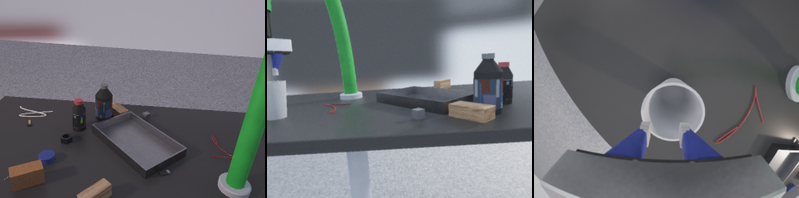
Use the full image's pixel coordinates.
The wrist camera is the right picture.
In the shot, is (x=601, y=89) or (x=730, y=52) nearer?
(x=730, y=52)

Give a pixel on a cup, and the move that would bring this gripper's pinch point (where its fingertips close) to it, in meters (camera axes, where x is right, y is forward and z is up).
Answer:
(672, 109), offset (0.013, 0.099, 0.015)

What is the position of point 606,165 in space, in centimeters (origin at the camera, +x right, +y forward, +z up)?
(-3.3, 6.4, -3.7)

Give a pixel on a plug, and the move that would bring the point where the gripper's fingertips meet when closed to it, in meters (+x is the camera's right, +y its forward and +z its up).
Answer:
[795, 141], offset (0.411, 0.133, -0.103)

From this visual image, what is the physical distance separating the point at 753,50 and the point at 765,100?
116 mm

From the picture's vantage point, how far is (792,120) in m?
0.26

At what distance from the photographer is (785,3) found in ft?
0.56

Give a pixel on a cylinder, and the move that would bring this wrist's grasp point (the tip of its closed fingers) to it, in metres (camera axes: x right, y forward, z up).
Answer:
(790, 187), offset (0.592, 0.208, -0.394)

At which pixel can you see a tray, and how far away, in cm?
(782, 159), 30.0 cm

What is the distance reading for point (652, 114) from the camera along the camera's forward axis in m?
0.19

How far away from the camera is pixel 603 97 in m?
0.27

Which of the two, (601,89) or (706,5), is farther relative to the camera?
(601,89)

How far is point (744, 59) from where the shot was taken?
8.98 inches

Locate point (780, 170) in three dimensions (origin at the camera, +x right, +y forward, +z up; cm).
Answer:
(41.8, 31.8, -26.4)

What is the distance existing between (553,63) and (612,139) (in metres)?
0.25

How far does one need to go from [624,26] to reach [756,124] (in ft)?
1.17

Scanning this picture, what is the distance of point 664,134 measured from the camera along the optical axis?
0.17 m

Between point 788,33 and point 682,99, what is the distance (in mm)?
305

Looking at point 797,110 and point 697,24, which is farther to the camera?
point 797,110

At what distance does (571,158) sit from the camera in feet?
0.21

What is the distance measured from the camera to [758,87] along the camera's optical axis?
24.3 centimetres
